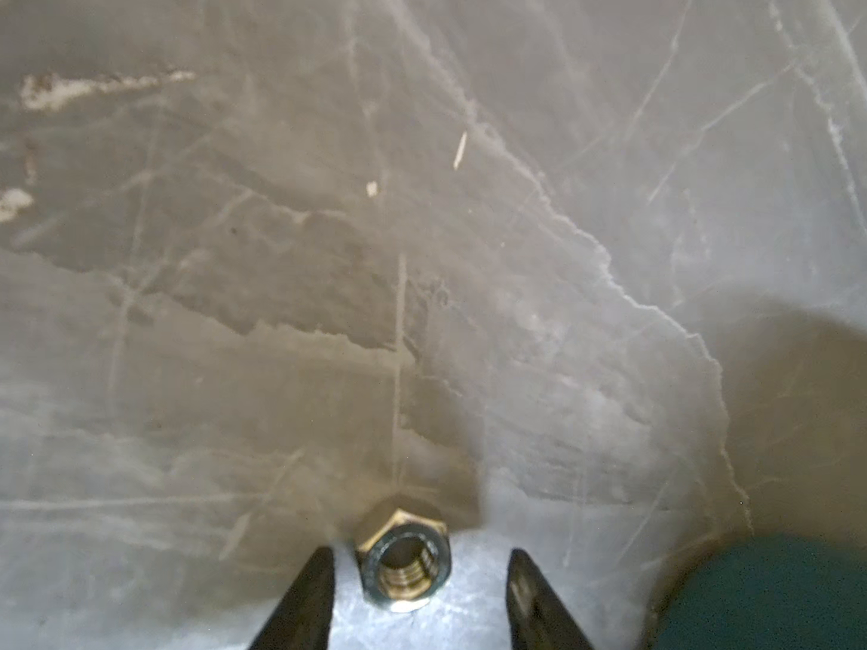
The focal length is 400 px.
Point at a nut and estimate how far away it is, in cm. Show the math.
Position in the image: (400, 536)
Endpoints: (357, 560), (450, 549)
Apparent size = √((450 - 357)² + (560 - 549)²) = 94 px
Physical size ≈ 2.3 cm
Depth = focal length · physical size / apparent size = 400 · 2.3 / 94 = 9.8 cm
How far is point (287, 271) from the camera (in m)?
0.088
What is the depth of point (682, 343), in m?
0.116
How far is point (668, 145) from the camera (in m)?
0.108
